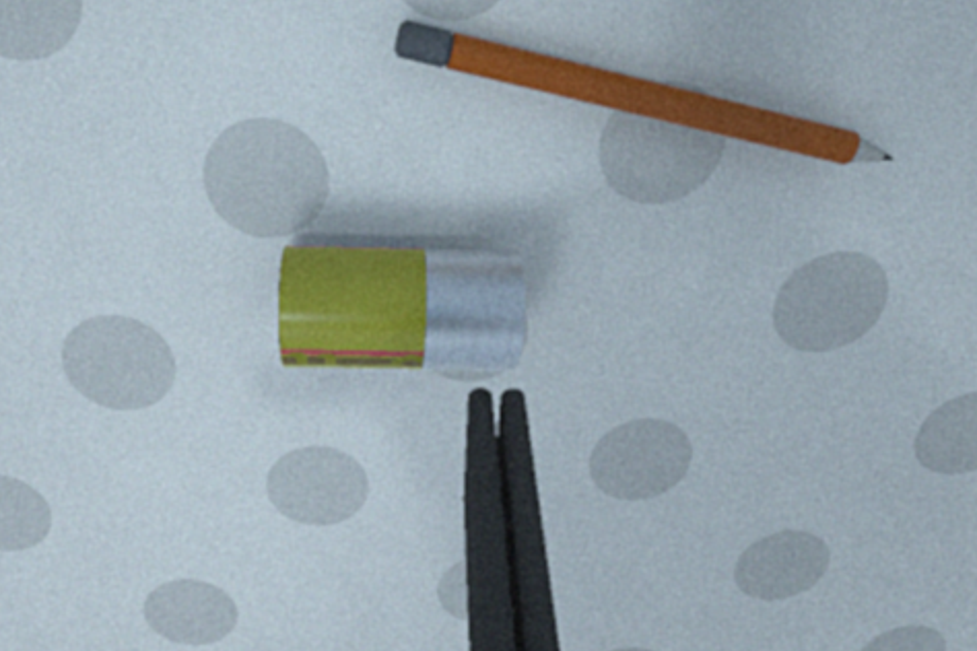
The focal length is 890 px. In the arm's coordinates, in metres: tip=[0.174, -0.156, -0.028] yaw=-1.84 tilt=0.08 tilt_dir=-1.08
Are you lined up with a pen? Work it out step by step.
Pen: pixel (631, 93)
Going straight down, the gripper lands at: (464, 298)
Offset right in the image ≈ 0.034 m
Offset up in the image ≈ 0.036 m
Image right, in the arm's axes = (cos(yaw), sin(yaw)) = (cos(-1.84), sin(-1.84)) = (-0.266, -0.964)
Image up, in the arm's axes = (-sin(yaw), cos(yaw)) = (0.964, -0.266)
Move = offset right × image right + offset up × image up = 0.034 × (-0.266, -0.964) + 0.036 × (0.964, -0.266) = (0.026, -0.042) m
Target = tip + move = (0.174, -0.156) + (0.026, -0.042) = (0.200, -0.198) m
Distance to move = √(0.026² + (-0.042)²) = 0.049 m
Lined up (within 0.02 m)? 0.049 ≥ 0.02, so no
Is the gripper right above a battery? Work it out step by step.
Battery: pixel (400, 307)
Going straight down, the gripper lands at: (464, 298)
Offset right in the image ≈ -0.012 m
Offset up in the image ≈ -0.001 m
Image right, in the arm's axes = (cos(yaw), sin(yaw)) = (cos(-1.84), sin(-1.84)) = (-0.266, -0.964)
Image up, in the arm's axes = (-sin(yaw), cos(yaw)) = (0.964, -0.266)
Move = offset right × image right + offset up × image up = -0.012 × (-0.266, -0.964) + (-0.001) × (0.964, -0.266) = (0.002, 0.012) m
Target = tip + move = (0.174, -0.156) + (0.002, 0.012) = (0.176, -0.144) m
Distance to move = √(0.002² + 0.012²) = 0.012 m
Lined up (within 0.02 m)? 0.012 < 0.02, so yes
